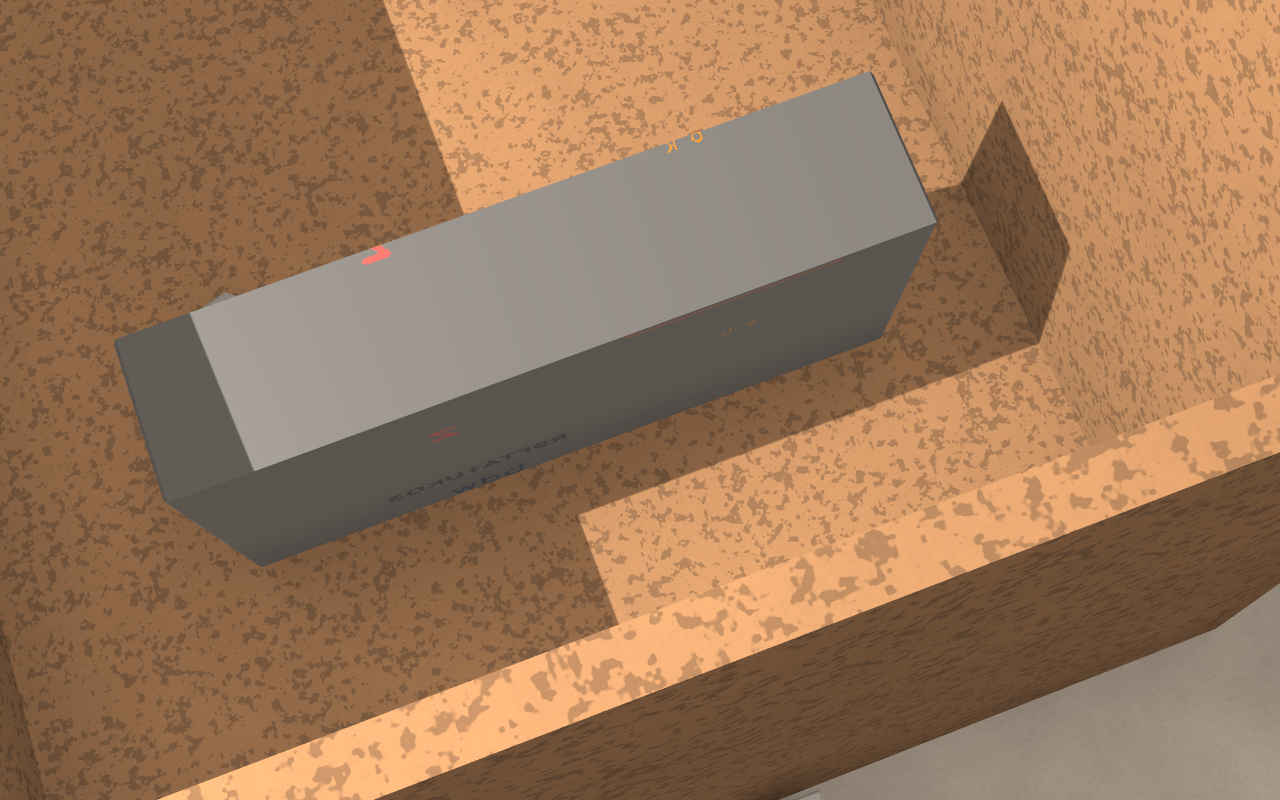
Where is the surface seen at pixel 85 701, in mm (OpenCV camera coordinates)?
(-141, 77, 438)

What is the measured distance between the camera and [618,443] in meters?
0.455

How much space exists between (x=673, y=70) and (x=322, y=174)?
4.09 inches

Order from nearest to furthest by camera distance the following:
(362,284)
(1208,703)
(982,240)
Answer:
(362,284) → (1208,703) → (982,240)

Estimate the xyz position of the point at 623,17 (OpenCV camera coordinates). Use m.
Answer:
(-0.005, -0.111, 0.497)

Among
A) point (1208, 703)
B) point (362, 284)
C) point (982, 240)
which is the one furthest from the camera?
point (982, 240)

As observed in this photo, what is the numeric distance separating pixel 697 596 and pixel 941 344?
0.836ft

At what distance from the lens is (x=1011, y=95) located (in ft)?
1.357

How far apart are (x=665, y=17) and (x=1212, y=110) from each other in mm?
213

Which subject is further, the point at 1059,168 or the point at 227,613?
the point at 227,613

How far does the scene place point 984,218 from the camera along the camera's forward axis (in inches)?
18.38

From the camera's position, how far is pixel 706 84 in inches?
19.25

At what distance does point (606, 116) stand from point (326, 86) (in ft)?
0.267

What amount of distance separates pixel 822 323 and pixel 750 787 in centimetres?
11.6

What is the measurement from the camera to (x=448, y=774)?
21.7 centimetres

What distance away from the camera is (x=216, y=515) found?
0.383 m

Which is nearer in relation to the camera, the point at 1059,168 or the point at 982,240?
the point at 1059,168

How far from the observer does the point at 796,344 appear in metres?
0.433

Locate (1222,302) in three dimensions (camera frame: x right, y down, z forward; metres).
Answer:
(0.116, -0.019, 0.341)

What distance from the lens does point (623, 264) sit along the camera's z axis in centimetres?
37.1

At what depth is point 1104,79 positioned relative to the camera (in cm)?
35.8

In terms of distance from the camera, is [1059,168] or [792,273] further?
[1059,168]

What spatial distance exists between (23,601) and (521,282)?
0.173 metres
